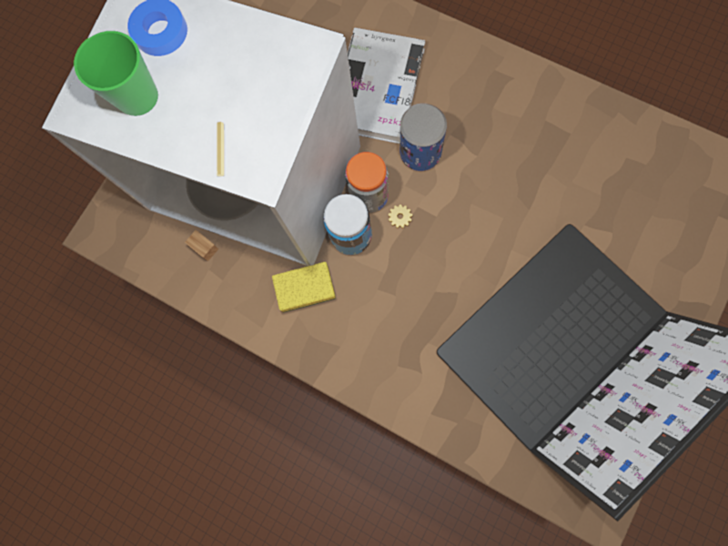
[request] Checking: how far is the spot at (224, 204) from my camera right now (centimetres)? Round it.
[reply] Roughly 102cm
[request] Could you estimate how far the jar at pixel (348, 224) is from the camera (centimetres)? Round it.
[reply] Roughly 89cm
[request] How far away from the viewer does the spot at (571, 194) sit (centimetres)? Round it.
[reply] Roughly 100cm
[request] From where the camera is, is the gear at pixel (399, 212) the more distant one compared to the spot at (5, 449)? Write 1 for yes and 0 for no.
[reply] 0
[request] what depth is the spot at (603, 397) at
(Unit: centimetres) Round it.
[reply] Roughly 89cm
